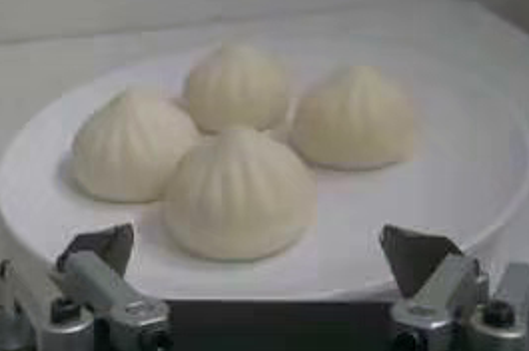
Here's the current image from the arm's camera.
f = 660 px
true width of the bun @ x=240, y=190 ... 7.2cm.
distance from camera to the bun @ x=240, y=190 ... 31.3cm.
